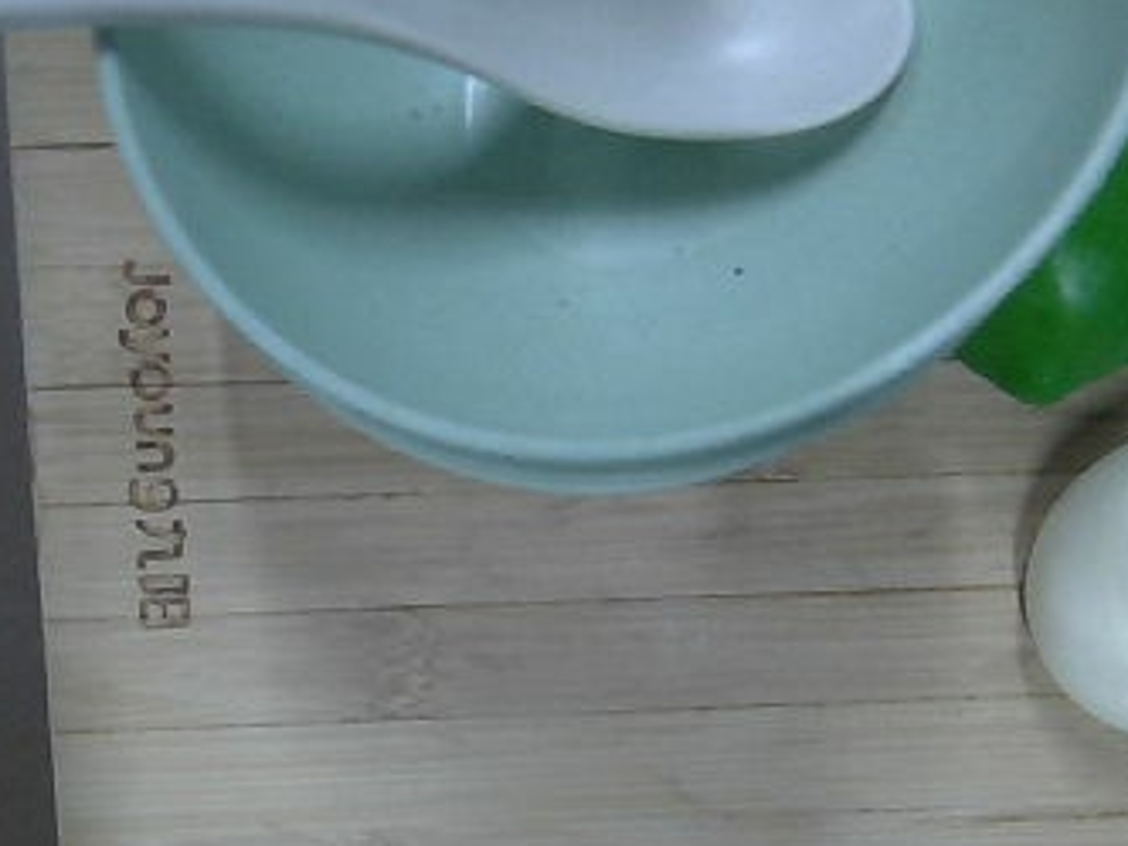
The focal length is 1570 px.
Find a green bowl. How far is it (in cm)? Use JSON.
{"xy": [548, 304], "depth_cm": 24.3}
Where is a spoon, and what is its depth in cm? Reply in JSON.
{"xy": [705, 18], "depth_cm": 23.3}
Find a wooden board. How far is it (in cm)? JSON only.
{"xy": [463, 749], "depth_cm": 31.3}
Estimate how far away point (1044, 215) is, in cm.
18.3
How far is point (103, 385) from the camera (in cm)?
30.1
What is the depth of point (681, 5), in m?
0.23
